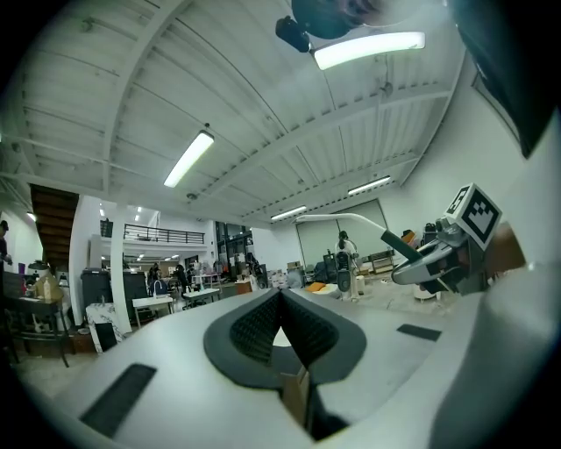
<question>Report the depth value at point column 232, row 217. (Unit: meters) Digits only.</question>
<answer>4.194</answer>
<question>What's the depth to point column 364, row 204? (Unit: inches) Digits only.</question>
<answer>175.8</answer>
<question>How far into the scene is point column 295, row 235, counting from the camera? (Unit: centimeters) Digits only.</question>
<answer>521.8</answer>
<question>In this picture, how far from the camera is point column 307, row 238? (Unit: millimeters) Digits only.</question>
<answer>5204</answer>
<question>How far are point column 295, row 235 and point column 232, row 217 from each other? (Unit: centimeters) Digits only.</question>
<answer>249.4</answer>
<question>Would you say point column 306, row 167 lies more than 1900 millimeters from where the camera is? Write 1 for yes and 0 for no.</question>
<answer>1</answer>
